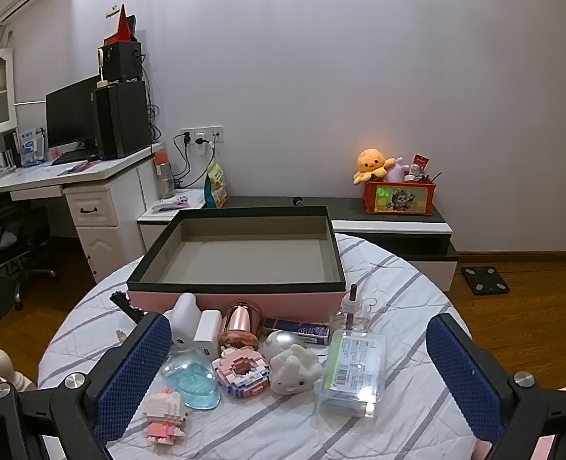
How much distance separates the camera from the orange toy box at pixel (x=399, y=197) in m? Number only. 1.35
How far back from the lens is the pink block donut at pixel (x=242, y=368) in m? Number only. 0.29
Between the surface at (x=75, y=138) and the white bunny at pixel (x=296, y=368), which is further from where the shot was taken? surface at (x=75, y=138)
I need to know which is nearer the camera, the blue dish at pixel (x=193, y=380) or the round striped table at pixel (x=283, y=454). round striped table
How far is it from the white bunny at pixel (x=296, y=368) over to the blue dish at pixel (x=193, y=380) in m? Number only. 0.12
